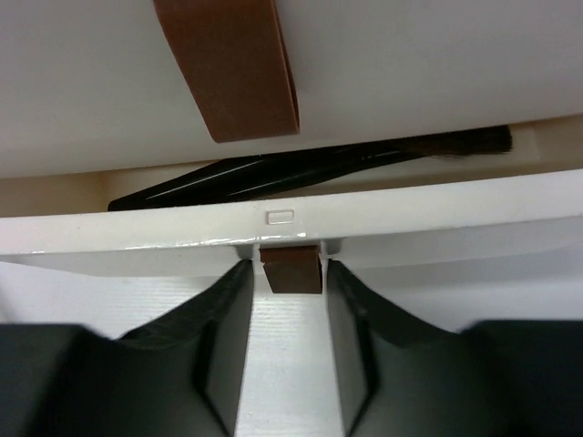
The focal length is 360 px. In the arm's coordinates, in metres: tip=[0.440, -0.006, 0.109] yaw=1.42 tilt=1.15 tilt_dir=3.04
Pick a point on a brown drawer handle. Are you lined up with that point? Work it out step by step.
Brown drawer handle: pixel (291, 270)
Spot straight below the gripper: (288, 267)
Gap right in the picture ≈ 0.004 m
Gap up in the picture ≈ -0.004 m
Picture right, in the arm's axes = (cos(yaw), sin(yaw)) = (cos(1.42), sin(1.42)) = (0.150, 0.989)
Picture up, in the arm's axes = (-sin(yaw), cos(yaw)) = (-0.989, 0.150)
Move = gap right · picture right + gap up · picture up = 0.004 · (0.150, 0.989) + (-0.004) · (-0.989, 0.150) = (0.005, 0.003) m
Goal = tip + move = (0.440, -0.006) + (0.005, 0.003) = (0.445, -0.003) m
Distance to move = √(0.005² + 0.003²) = 0.006 m
Lined up (within 0.02 m)? 0.006 < 0.02, so yes
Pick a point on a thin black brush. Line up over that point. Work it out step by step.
Thin black brush: pixel (301, 168)
Spot straight below the gripper: (288, 267)
Gap right in the picture ≈ 0.005 m
Gap up in the picture ≈ 0.049 m
Picture right, in the arm's axes = (cos(yaw), sin(yaw)) = (cos(1.42), sin(1.42)) = (0.150, 0.989)
Picture up, in the arm's axes = (-sin(yaw), cos(yaw)) = (-0.989, 0.150)
Move = gap right · picture right + gap up · picture up = 0.005 · (0.150, 0.989) + 0.049 · (-0.989, 0.150) = (-0.048, 0.012) m
Goal = tip + move = (0.440, -0.006) + (-0.048, 0.012) = (0.392, 0.006) m
Distance to move = √((-0.048)² + 0.012²) = 0.049 m
Already lined up (within 0.02 m)? 0.049 ≥ 0.02, so no
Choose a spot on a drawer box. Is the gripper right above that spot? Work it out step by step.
Drawer box: pixel (410, 218)
Spot straight below the gripper: (288, 267)
Gap right in the picture ≈ 0.043 m
Gap up in the picture ≈ 0.006 m
Picture right, in the arm's axes = (cos(yaw), sin(yaw)) = (cos(1.42), sin(1.42)) = (0.150, 0.989)
Picture up, in the arm's axes = (-sin(yaw), cos(yaw)) = (-0.989, 0.150)
Move = gap right · picture right + gap up · picture up = 0.043 · (0.150, 0.989) + 0.006 · (-0.989, 0.150) = (0.001, 0.043) m
Goal = tip + move = (0.440, -0.006) + (0.001, 0.043) = (0.441, 0.037) m
Distance to move = √(0.001² + 0.043²) = 0.043 m
Lined up (within 0.02 m)? 0.043 ≥ 0.02, so no
